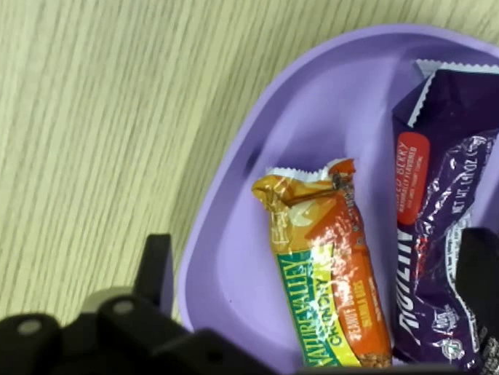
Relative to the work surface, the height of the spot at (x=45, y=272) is 0.0 cm.
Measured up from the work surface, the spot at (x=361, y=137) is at 0.0 cm.
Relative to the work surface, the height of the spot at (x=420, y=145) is 2.9 cm.
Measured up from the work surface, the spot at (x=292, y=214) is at 2.8 cm.
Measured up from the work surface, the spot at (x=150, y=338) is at 15.2 cm.
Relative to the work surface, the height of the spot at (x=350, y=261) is 3.0 cm.
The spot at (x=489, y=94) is 4.1 cm above the work surface.
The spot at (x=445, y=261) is 3.2 cm above the work surface.
